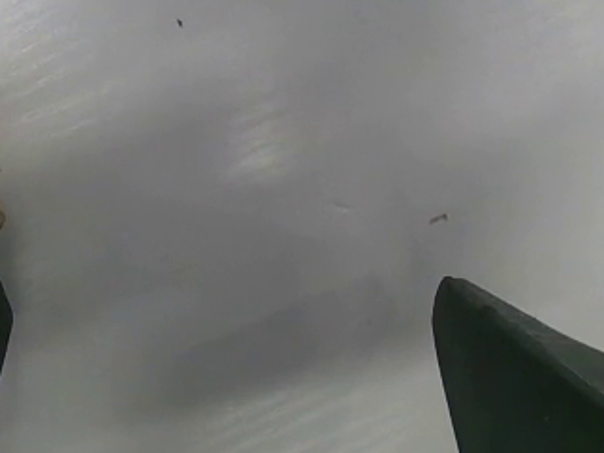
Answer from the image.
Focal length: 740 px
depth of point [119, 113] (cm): 14.1
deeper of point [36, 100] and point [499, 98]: point [499, 98]
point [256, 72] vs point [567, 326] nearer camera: point [256, 72]
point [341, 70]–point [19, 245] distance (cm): 7.4
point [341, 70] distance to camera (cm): 14.8
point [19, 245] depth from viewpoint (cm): 14.5
